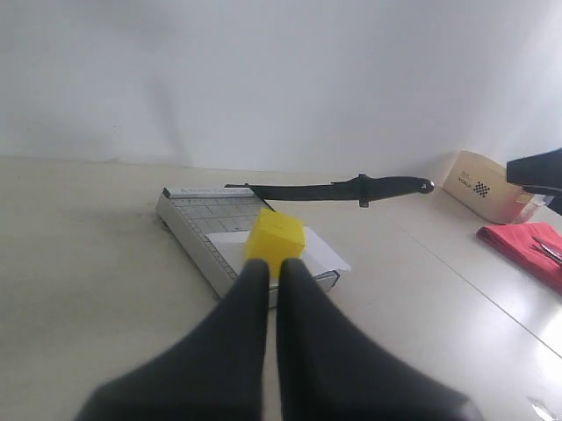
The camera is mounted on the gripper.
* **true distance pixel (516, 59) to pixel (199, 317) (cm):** 126.2
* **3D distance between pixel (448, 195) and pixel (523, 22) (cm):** 53.4
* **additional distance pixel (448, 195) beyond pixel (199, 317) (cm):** 89.2
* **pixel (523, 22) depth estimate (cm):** 118.0
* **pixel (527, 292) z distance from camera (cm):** 93.4
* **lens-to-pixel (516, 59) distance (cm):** 128.5
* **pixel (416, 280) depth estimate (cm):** 77.5
